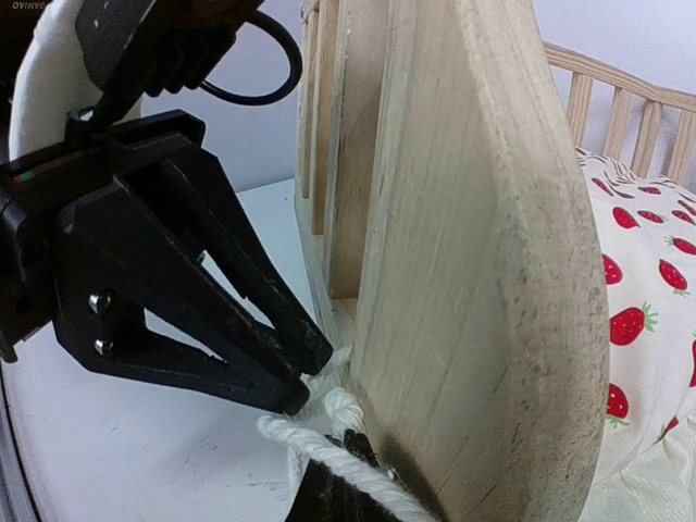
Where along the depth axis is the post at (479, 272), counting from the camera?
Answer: around 4.9 cm
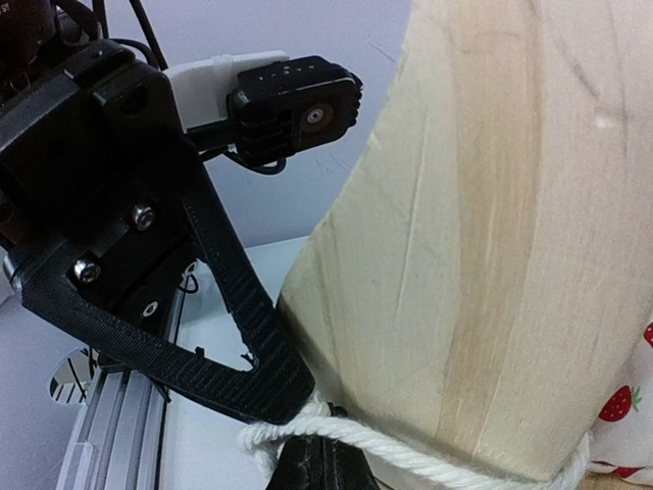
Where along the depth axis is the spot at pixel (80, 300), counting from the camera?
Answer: around 7.2 cm
